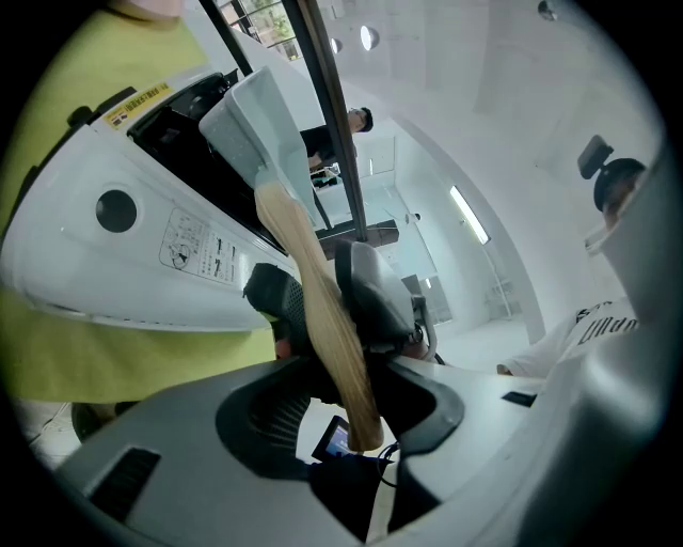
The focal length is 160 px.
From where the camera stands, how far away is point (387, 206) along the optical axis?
12.438 ft

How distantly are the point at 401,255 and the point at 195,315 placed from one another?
3.555 m

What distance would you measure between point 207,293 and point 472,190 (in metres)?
2.074

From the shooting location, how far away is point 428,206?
3.453 m

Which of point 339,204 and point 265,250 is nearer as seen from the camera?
point 265,250

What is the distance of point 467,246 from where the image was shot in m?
2.922

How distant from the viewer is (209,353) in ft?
0.484

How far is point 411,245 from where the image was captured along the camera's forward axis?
11.038ft

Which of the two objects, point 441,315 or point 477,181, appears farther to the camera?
point 441,315

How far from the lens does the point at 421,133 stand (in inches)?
67.81

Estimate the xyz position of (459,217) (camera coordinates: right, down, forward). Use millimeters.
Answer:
(2655, -1257, 3063)

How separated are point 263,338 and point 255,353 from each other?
32mm

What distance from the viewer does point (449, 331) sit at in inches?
103.83

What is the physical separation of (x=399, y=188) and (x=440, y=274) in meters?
2.475

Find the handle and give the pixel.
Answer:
(320, 310)

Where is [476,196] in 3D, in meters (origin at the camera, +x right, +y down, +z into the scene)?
(1.368, -0.784, 1.261)

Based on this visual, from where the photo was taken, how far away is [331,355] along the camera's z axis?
0.073m

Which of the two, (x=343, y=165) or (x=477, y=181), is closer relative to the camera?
(x=343, y=165)
